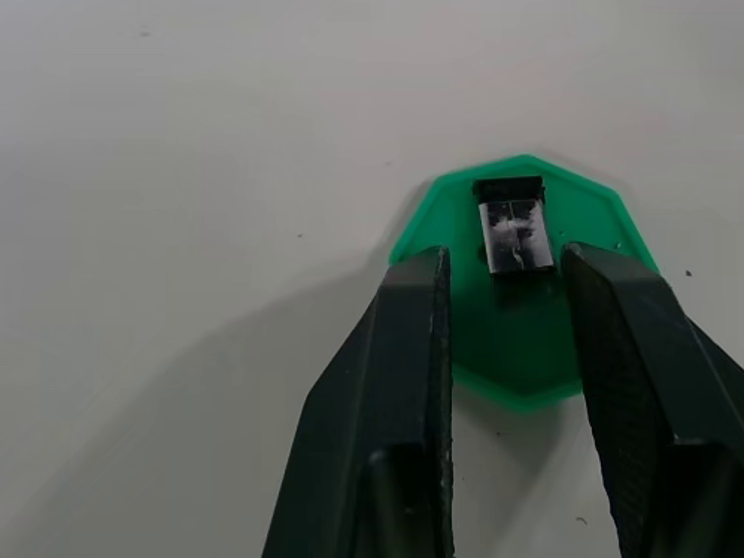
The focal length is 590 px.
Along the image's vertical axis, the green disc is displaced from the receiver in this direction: down.
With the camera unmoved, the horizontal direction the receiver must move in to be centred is left.
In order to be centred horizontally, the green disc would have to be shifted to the left.
